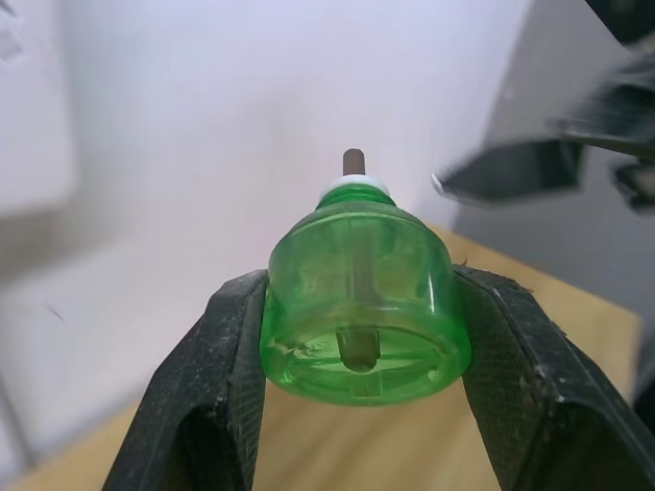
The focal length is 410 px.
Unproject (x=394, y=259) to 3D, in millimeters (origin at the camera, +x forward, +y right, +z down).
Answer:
(80, 13, 3)

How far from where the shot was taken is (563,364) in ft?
0.20

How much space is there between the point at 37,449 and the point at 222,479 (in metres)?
0.28

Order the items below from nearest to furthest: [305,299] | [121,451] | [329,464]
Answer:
[121,451]
[305,299]
[329,464]

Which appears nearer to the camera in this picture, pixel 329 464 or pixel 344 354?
pixel 344 354

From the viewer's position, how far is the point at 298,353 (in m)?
0.08

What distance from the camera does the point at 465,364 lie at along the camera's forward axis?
0.08 metres

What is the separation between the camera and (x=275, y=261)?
9.3 cm

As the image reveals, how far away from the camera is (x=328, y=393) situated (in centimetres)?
9.1

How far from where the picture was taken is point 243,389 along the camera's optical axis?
66 mm

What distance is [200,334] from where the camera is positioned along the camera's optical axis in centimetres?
7.0

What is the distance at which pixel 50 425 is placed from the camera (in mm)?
271

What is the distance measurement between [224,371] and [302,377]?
30 millimetres

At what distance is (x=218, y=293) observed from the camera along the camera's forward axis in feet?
0.27

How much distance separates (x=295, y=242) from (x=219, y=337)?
0.096ft

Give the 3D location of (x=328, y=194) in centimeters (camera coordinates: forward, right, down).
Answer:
(11.4, 0.0, -1.4)

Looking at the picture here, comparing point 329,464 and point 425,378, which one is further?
point 329,464

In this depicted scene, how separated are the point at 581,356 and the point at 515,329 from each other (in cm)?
1.1

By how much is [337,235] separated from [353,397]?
0.122ft

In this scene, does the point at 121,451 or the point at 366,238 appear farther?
the point at 366,238

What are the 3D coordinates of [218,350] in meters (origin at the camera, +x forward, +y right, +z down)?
(0.066, -0.017, 0.017)

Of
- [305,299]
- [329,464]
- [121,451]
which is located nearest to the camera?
[121,451]
